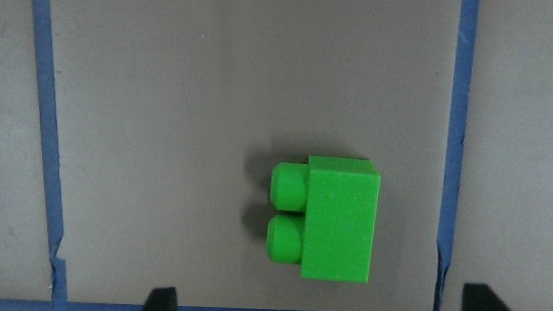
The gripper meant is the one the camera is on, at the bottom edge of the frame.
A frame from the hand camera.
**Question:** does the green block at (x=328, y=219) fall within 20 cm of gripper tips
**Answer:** yep

